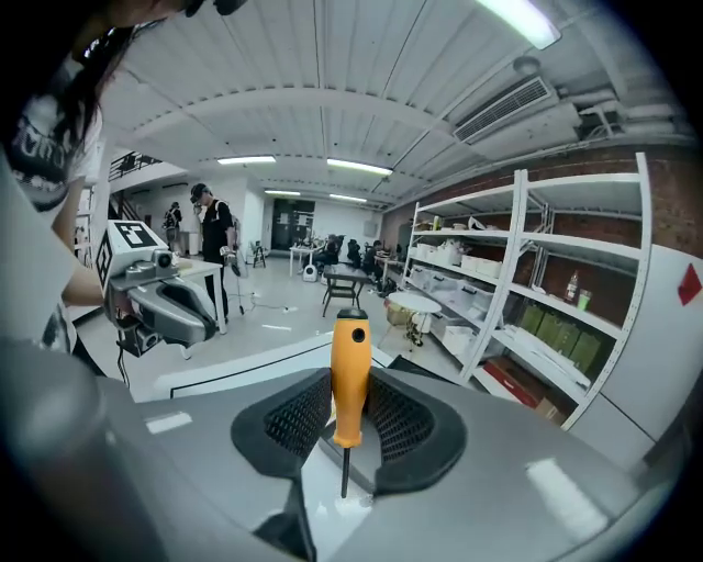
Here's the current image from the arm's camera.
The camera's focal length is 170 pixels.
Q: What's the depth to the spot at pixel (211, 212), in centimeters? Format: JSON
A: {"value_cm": 137.6}
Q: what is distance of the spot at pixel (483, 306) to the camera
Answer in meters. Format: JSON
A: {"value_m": 1.318}
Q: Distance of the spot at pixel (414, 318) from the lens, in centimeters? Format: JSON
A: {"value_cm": 207.1}
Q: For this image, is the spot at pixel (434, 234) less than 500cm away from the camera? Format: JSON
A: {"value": true}
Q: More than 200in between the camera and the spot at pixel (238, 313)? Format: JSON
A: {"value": false}
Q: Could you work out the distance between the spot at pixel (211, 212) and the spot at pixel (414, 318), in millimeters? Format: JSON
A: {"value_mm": 2702}
